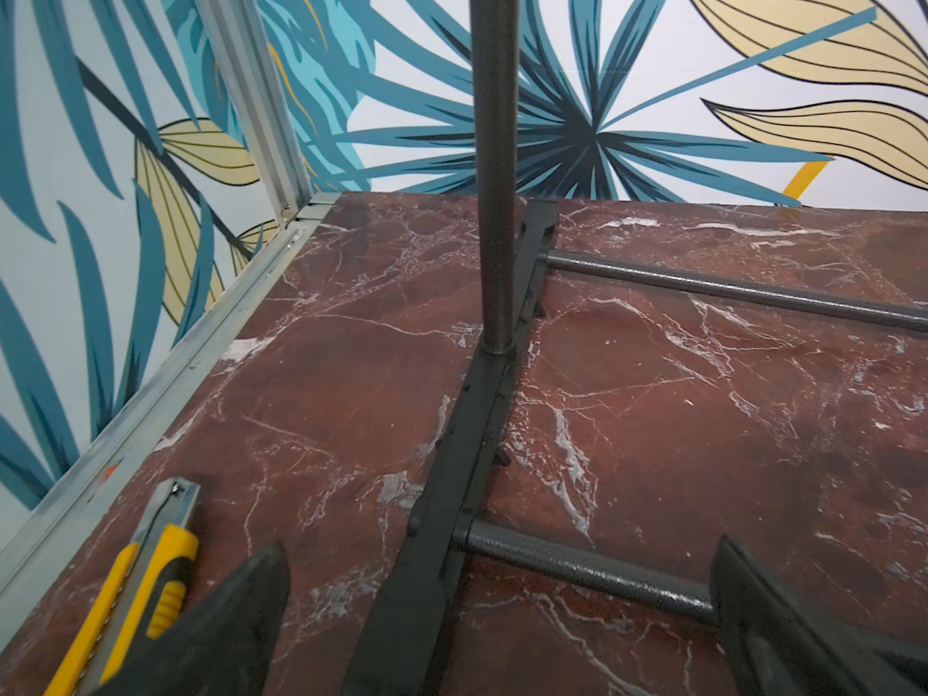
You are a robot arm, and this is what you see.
The gripper needs to line up with the yellow utility knife; what side-to-side move does that take? A rough figure will do. Reply in plain English.
The off-center distance of the yellow utility knife from the gripper centerline is 136 mm left.
Along the approach vector, what's the offset from the TCP to the yellow utility knife? A rough figure will do. Reply in plain English.
Only counting the approach direction, the yellow utility knife is forward of the fingertip plane by 35 mm.
